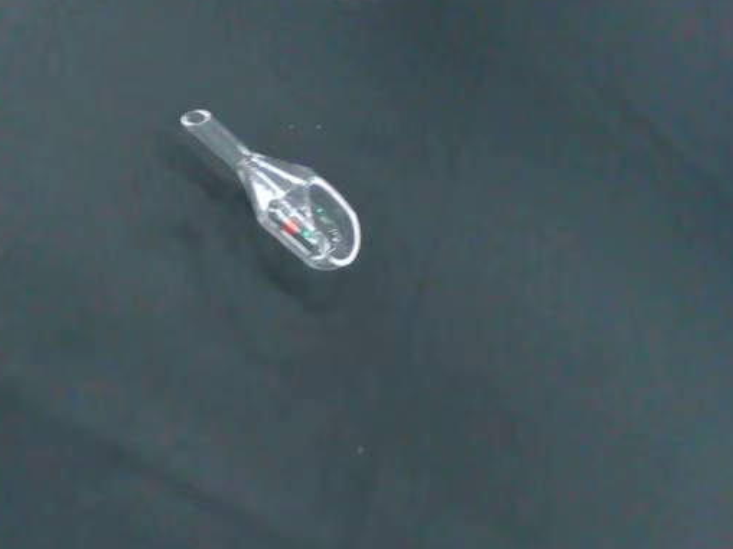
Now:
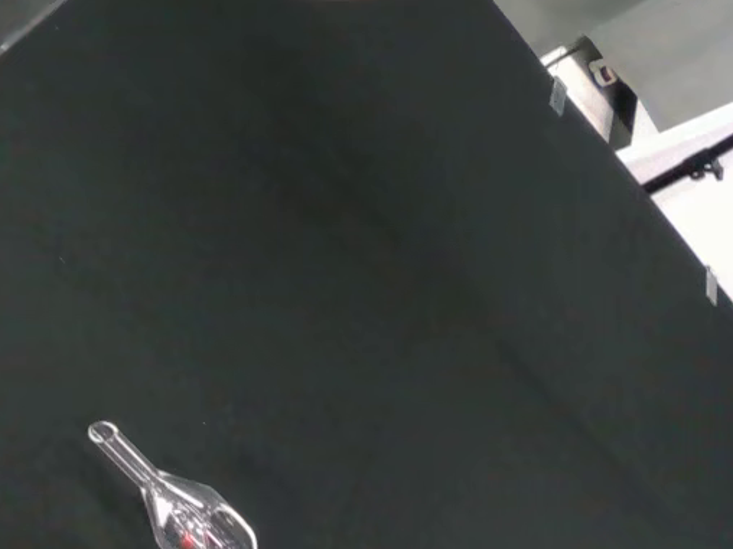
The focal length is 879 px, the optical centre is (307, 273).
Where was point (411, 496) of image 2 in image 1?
[505, 200]
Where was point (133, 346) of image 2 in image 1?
[211, 45]
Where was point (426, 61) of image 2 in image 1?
out of view
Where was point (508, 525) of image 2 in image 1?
[606, 232]
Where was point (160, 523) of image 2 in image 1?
[260, 203]
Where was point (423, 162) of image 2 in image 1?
out of view
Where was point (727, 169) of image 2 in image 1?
out of view
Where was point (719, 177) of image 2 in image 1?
out of view
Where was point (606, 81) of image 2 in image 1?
out of view
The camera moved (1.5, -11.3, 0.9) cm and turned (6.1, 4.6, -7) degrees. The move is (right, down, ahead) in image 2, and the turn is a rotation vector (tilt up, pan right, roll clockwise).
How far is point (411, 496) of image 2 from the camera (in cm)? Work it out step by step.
Same point in image 1: (505, 200)
Lens distortion: small
Without the rotation = (505, 200) rotated by (-6.1, -4.6, 7) degrees = (433, 314)
Parallax in y = 314 − 496 = -182 px
Pixels from centre = 314 − 273 = 41 px
Depth = (focal length × move down − pixels from centre × move ahead) ÷ parallax = (879 × (-11.3) − 41 × 0.9) ÷ (-182) = (-9932.7 − 36.9) ÷ (-182) = -9969.6 ÷ (-182) = 54.8 cm
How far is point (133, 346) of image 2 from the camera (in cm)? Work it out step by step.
Same point in image 1: (211, 45)
Lens distortion: small
Without the rotation = (211, 45) rotated by (-6.1, -4.6, 7) degrees = (165, 126)
Parallax in y = 126 − 346 = -220 px
Pixels from centre = 126 − 273 = -147 px
Depth = (focal length × move down − pixels from centre × move ahead) ÷ parallax = (879 × (-11.3) − (-147) × 0.9) ÷ (-220) = (-9932.7 − (-132.3)) ÷ (-220) = -9800.4 ÷ (-220) = 44.5 cm
